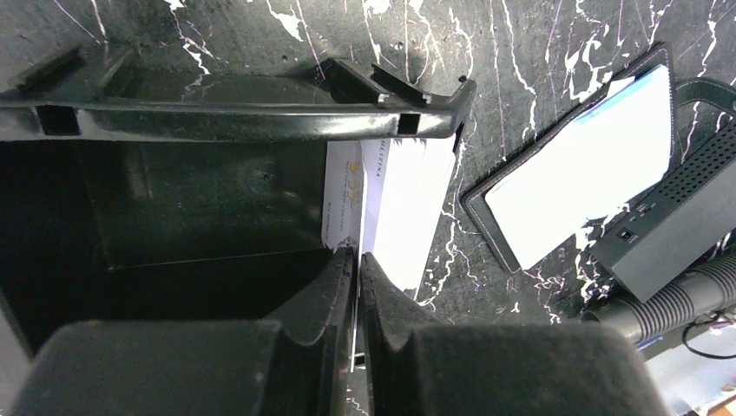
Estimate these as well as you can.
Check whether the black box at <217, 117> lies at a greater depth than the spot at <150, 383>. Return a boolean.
true
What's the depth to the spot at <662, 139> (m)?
0.260
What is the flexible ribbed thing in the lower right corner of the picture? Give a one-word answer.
hose
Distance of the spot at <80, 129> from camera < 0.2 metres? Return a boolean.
true
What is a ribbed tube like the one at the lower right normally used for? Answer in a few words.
carrying air or protecting cables
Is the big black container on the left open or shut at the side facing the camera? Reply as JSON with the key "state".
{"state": "open"}
